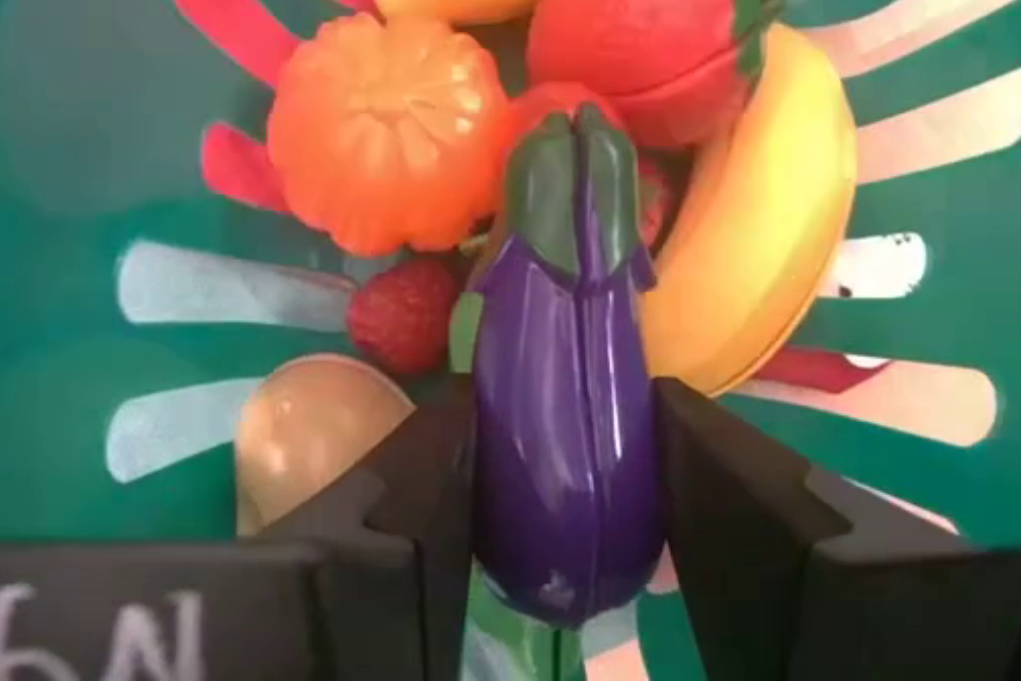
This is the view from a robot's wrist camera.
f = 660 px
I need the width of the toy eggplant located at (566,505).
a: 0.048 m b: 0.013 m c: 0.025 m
c
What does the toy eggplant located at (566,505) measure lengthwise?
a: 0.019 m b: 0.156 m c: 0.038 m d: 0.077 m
d
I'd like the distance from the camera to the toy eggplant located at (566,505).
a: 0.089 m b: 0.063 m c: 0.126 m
a
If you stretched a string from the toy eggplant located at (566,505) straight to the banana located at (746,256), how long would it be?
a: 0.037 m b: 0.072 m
b
